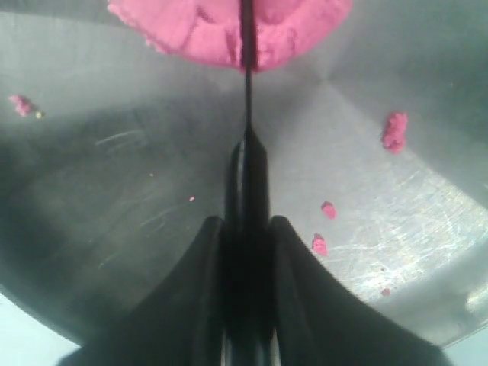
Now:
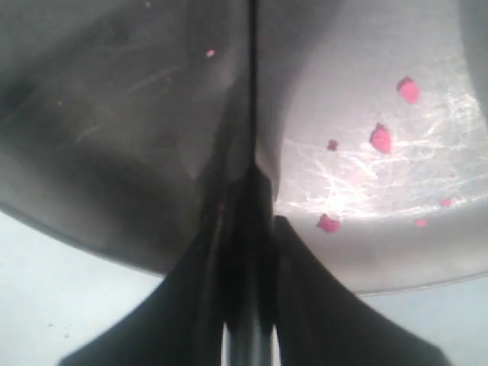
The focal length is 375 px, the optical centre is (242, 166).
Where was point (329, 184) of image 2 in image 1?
hidden
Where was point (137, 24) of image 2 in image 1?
[144, 186]
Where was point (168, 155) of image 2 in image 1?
[165, 270]
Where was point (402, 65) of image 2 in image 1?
[320, 194]
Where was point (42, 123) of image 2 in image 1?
[76, 255]
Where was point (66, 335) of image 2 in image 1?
out of view
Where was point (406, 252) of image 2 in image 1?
hidden
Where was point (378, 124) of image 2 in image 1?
[316, 234]
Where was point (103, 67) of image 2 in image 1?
[120, 213]
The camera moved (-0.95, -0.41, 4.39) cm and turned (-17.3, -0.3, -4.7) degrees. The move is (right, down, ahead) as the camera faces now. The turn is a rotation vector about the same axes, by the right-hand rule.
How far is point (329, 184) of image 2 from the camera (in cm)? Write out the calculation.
Same point in image 1: hidden, so can't triangulate
Depth by eye ≈ 12.2 cm
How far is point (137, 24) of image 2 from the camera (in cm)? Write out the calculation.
Same point in image 1: (144, 186)
Lens distortion: small
With the camera's turn undone = (144, 186) rotated by (17.3, 0.3, 4.7) degrees = (146, 63)
Disparity in y = 63 - 24 = 39 px
Pixels from centre = 63 - 166 = -103 px
Depth = (focal length * move down - pixels from centre * move ahead) / disparity = (375 * (-0.41) - (-103) * 4.39) / 39 = (-153.75 - (-452.17)) / 39 = 298.42 / 39 = 7.7 cm
